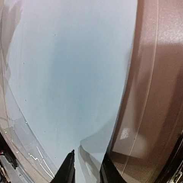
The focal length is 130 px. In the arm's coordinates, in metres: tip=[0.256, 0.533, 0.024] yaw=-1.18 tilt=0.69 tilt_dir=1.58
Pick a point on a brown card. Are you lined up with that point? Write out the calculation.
Brown card: at (161, 76)
Spot straight below the gripper: (92, 153)
Gap right in the picture ≈ 0.044 m
Gap up in the picture ≈ 0.065 m
Picture right, in the arm's axes = (cos(yaw), sin(yaw)) = (cos(-1.18), sin(-1.18)) = (0.381, -0.925)
Picture up, in the arm's axes = (-sin(yaw), cos(yaw)) = (0.925, 0.381)
Move = gap right × picture right + gap up × picture up = 0.044 × (0.381, -0.925) + 0.065 × (0.925, 0.381) = (0.077, -0.016) m
Target = tip + move = (0.256, 0.533) + (0.077, -0.016) = (0.333, 0.517) m
Length of the move = √(0.077² + (-0.016)²) = 0.079 m
Lined up (within 0.02 m)? 0.079 ≥ 0.02, so no
